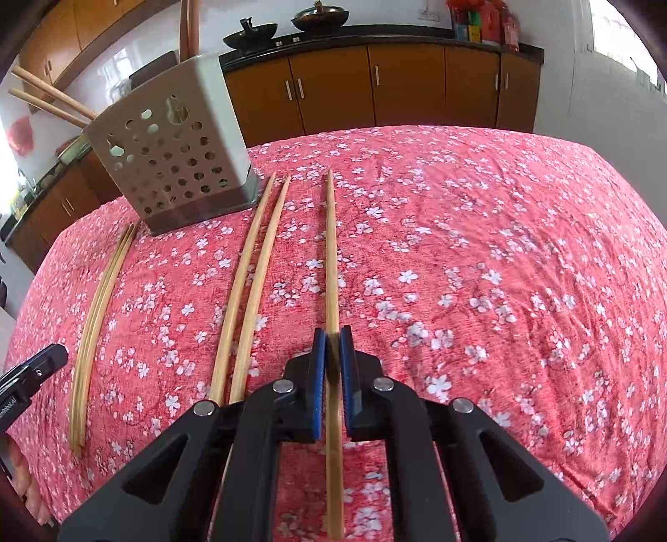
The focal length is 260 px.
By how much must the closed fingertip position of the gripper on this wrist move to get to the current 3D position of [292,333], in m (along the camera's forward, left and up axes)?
(0.001, 0.022, 0.004)

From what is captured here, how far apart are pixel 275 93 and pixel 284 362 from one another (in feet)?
4.05

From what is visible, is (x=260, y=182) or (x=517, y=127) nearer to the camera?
(x=260, y=182)

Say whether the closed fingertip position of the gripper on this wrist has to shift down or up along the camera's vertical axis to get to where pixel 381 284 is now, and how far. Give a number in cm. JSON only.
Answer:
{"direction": "up", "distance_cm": 2.9}

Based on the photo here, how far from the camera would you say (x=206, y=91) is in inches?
4.93

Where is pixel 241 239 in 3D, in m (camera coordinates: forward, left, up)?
(0.183, 0.068, 0.023)

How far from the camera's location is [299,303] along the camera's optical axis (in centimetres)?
14.1

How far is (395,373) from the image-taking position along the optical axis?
10.9 cm

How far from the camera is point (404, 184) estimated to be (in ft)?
0.66

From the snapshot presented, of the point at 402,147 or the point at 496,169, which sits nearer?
the point at 496,169

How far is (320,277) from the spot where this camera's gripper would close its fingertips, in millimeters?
40

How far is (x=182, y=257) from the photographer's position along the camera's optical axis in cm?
18.3

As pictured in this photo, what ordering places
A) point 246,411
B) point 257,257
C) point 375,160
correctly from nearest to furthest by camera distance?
point 246,411, point 257,257, point 375,160

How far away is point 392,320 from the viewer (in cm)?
12.6

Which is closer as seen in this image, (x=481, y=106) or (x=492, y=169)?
(x=492, y=169)

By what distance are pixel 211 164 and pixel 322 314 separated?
143 mm

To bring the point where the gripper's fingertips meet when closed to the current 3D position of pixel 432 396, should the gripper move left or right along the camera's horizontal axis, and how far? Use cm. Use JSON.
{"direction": "right", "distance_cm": 4.3}

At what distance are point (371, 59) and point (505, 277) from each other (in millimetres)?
1221

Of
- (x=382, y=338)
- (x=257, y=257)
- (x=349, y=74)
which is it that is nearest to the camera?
(x=382, y=338)

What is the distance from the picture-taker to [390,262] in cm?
15.0

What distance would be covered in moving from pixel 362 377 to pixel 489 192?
19.0 cm

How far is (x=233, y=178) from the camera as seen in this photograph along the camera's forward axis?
18.7 centimetres

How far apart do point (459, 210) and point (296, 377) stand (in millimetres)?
162

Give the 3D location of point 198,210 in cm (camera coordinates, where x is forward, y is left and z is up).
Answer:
(20.2, 12.0, 5.4)

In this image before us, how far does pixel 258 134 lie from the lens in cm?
111.6

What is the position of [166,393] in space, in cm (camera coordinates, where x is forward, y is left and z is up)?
(11.3, 9.6, -7.1)

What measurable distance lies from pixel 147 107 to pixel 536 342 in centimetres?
28.7
